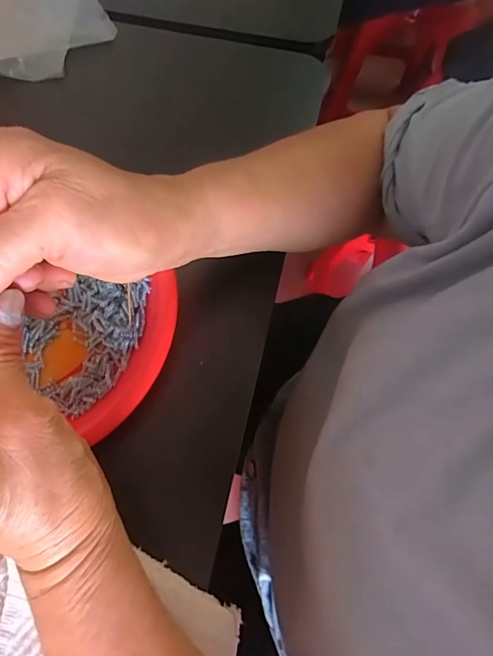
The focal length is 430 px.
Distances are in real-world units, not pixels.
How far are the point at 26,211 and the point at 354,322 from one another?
0.777ft

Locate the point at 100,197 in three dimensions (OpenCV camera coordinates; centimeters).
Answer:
(-6.0, -5.3, 16.0)

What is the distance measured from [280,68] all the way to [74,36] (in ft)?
0.725

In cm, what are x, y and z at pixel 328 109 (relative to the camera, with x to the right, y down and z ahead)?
(26.1, -75.5, 146.9)

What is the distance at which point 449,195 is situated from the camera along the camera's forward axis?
261mm

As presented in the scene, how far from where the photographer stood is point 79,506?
0.174 meters

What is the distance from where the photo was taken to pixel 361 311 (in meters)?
0.316

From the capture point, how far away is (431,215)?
0.272m

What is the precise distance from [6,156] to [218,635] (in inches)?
9.97

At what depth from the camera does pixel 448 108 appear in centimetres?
28.0

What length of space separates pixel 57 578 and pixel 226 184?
0.646 feet

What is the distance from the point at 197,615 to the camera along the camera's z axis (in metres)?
0.233

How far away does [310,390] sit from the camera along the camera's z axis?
14.12 inches

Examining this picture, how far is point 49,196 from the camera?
0.148 metres

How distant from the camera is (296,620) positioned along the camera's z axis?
27.5 centimetres

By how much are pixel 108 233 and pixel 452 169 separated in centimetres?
20.1

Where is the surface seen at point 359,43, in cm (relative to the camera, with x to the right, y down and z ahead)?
(31.4, -84.1, 126.1)

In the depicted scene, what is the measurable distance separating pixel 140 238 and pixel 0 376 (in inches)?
3.16
